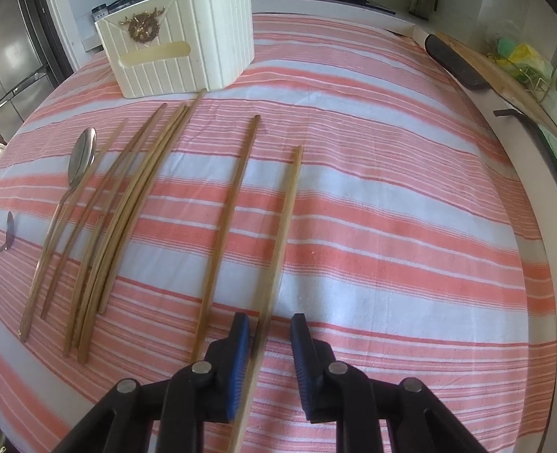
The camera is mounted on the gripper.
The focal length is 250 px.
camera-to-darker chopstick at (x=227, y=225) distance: 15.2 centimetres
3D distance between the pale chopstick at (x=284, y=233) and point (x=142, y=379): 12.0 centimetres
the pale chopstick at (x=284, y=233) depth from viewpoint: 14.9 centimetres
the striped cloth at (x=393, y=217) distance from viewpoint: 15.7 centimetres
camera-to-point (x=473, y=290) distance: 13.0 centimetres
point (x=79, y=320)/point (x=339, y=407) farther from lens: Point (x=79, y=320)
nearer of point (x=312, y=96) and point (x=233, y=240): Point (x=233, y=240)
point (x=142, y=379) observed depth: 10.2 centimetres
